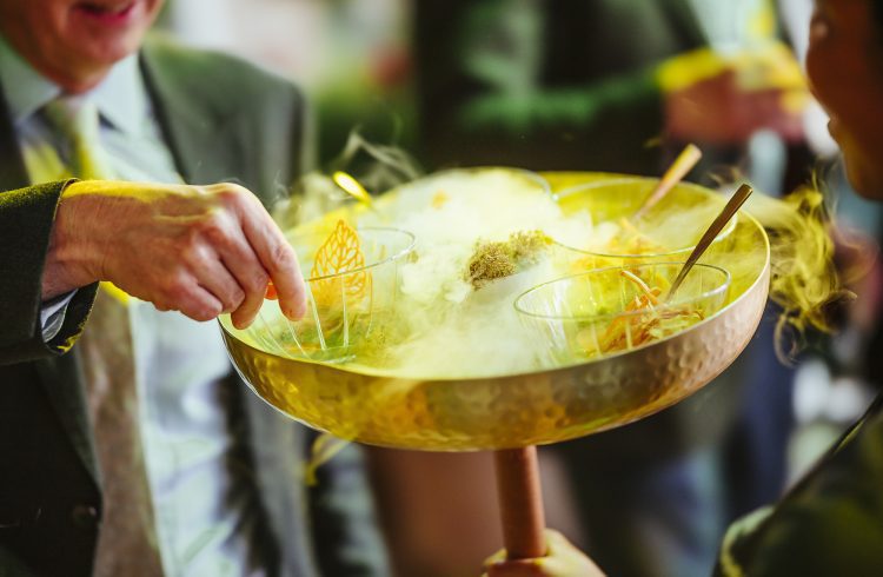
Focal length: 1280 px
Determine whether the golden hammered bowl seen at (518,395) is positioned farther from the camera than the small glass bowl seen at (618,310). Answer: No.
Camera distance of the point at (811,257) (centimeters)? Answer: 96.4 cm.
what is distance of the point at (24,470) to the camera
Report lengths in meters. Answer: 1.058 m.
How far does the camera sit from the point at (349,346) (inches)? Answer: 33.6 in.
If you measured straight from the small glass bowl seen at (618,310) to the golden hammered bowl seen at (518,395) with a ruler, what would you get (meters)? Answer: 0.149 m.
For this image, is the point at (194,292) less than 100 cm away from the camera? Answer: Yes.
